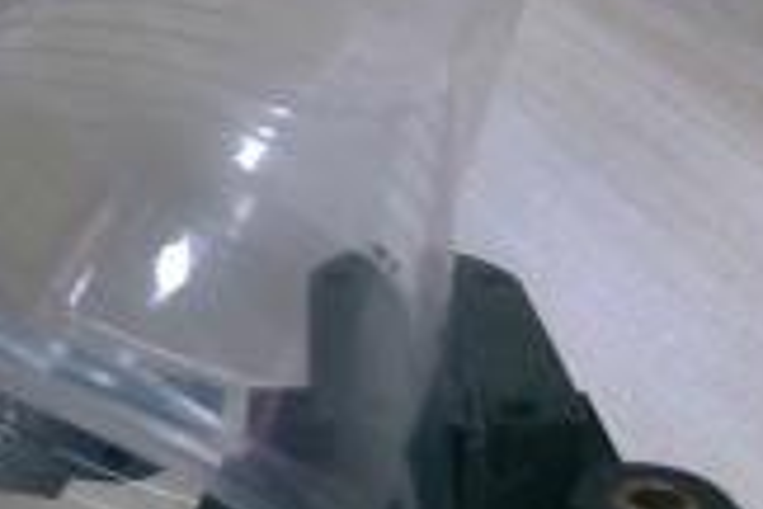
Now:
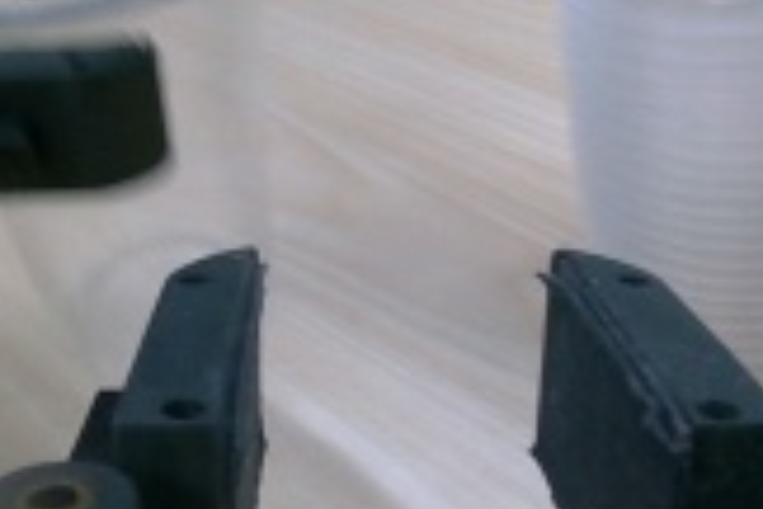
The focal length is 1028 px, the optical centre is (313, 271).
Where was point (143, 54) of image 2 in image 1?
moved
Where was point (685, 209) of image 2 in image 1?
out of view
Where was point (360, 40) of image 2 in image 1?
out of view
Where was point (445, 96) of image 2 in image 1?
out of view
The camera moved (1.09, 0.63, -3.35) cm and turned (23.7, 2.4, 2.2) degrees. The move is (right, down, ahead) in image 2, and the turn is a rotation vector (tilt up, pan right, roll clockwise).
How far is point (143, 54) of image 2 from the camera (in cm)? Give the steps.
Match in image 1: it moved, so can't triangulate
Depth by eye ≈ 14.9 cm
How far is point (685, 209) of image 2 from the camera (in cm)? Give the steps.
Match in image 1: out of view, so can't triangulate
Depth by eye ≈ 20.6 cm
